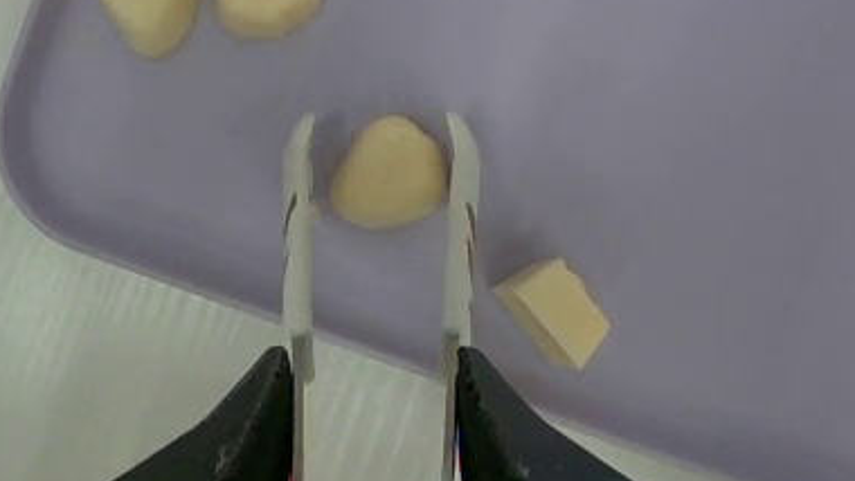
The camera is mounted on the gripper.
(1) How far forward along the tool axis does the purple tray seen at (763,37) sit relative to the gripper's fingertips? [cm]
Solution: 12.6
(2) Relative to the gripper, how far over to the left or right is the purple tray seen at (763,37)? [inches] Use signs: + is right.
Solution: +4.4
